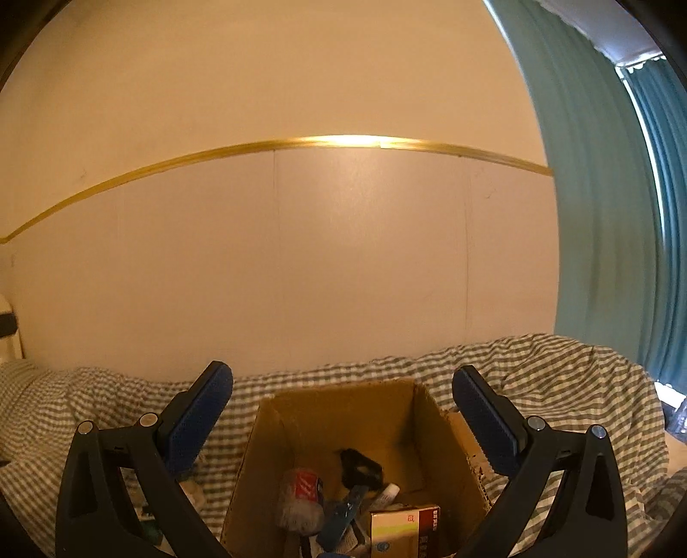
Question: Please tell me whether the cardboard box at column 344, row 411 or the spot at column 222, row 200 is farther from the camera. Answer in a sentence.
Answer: Of the cardboard box at column 344, row 411 and the spot at column 222, row 200, the one with the larger depth is the spot at column 222, row 200.

